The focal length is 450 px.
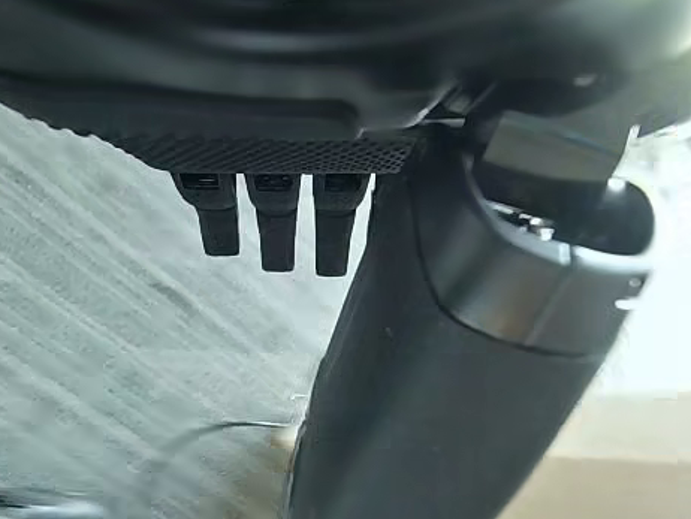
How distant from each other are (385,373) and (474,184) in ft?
0.11

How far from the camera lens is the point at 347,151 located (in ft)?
0.27

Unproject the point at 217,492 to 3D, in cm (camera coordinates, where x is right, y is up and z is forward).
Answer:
(-19.0, -34.5, 66.8)

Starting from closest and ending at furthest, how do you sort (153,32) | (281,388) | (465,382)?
(153,32) → (465,382) → (281,388)

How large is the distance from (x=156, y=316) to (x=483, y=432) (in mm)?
680

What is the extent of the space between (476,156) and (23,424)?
27.20 inches

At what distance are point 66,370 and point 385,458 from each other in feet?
2.14

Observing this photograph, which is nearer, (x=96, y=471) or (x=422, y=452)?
(x=422, y=452)

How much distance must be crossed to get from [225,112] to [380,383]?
0.05 m

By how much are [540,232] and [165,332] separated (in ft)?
2.28

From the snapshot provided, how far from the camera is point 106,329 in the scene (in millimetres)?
632

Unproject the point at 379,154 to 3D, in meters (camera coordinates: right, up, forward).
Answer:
(0.006, 0.019, 0.082)

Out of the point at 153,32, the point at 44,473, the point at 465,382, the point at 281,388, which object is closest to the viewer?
the point at 153,32

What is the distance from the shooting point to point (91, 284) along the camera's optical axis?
0.63 metres

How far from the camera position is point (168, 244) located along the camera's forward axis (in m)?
0.71

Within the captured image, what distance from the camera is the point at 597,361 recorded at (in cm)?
7.0

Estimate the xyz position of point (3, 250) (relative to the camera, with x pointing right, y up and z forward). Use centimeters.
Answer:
(-45.8, 1.2, 58.1)

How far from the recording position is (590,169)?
0.06 m

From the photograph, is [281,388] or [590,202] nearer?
[590,202]

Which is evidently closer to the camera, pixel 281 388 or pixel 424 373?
pixel 424 373

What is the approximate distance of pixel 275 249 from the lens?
0.552ft

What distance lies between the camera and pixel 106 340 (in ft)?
2.06

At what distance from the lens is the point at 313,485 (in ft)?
0.31
